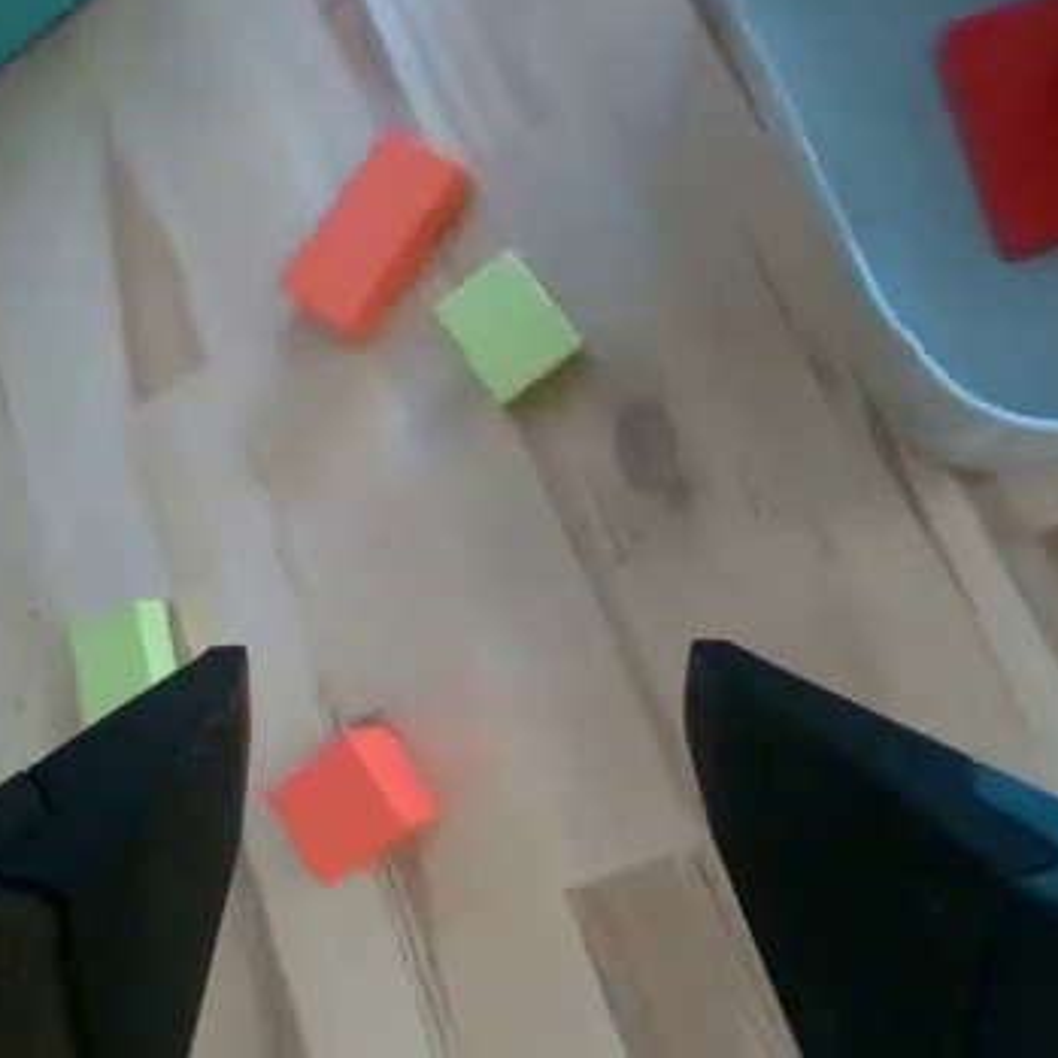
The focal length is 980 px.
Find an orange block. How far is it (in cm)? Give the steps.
Location: (347, 798)
Opposite edges: (297, 850), (411, 755)
Span in the image = sqrt((411 - 297)^2 + (850 - 755)^2) = 148 px
Real span ≈ 4.0 cm
Distance from the camera = focal length * real span / span in the image = 980 * 4.0 / 148 = 26.5 cm
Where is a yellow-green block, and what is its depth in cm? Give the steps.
Location: (119, 656)
Opposite edges: (76, 675), (176, 640)
Span in the image = sqrt((176 - 76)^2 + (675 - 640)^2) = 106 px
Real span ≈ 3.3 cm
Distance from the camera = focal length * real span / span in the image = 980 * 3.3 / 106 = 30.5 cm
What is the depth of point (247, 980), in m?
0.29
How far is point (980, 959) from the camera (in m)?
0.06
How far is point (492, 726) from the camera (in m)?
0.28
